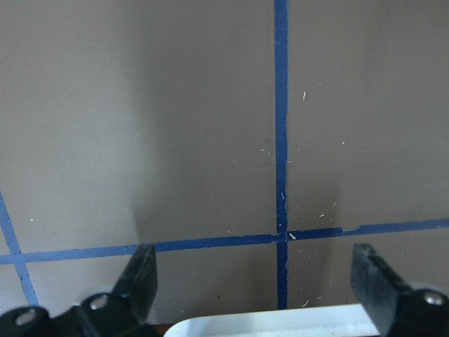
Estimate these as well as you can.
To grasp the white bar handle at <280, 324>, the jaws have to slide right.
